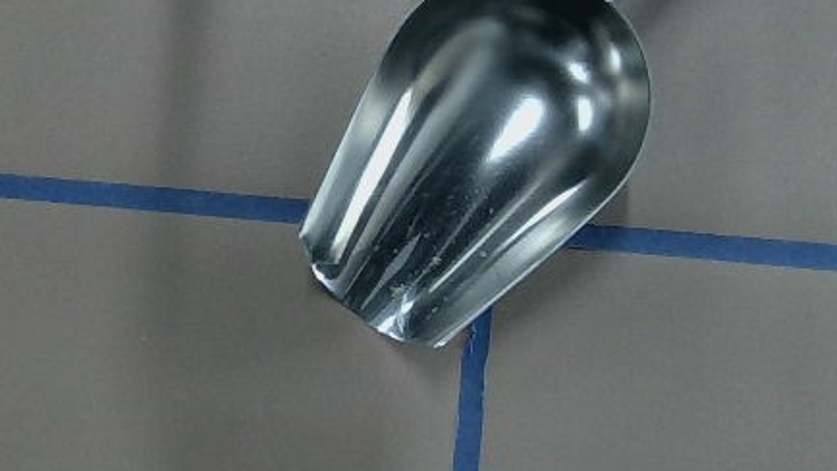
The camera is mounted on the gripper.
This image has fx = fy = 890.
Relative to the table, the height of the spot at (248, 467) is 0.0 inches.
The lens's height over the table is 13.9 inches.
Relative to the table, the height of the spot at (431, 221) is 0.7 inches.
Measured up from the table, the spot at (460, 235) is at 0.8 inches.
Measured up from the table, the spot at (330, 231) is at 0.6 inches.
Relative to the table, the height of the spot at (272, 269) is 0.0 inches.
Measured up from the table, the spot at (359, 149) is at 1.0 inches.
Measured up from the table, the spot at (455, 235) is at 0.8 inches.
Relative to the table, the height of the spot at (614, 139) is 1.4 inches.
